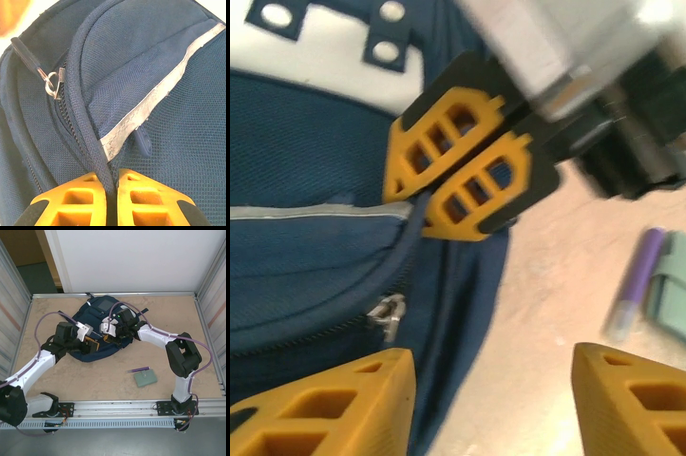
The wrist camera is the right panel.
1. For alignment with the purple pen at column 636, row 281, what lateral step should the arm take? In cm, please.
Taken left-right from the claw, the purple pen at column 636, row 281 is located 13.0 cm right.
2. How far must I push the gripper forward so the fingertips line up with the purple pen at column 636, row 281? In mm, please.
The axial distance from the jaws to the purple pen at column 636, row 281 is 203 mm.
